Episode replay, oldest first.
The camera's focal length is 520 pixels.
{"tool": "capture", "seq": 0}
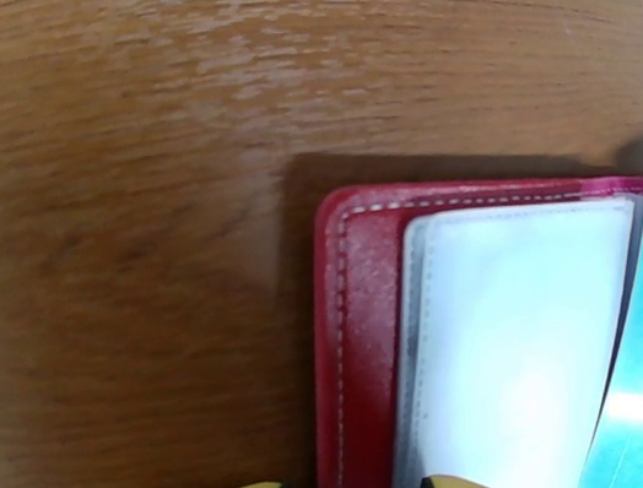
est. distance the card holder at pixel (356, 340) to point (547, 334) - 40mm
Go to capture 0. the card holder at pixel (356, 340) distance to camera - 79mm
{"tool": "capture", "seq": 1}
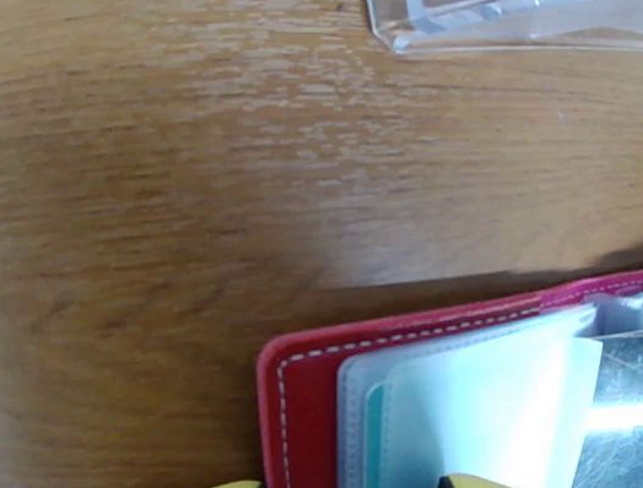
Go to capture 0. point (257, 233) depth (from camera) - 76mm
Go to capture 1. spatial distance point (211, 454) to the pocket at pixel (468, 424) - 48mm
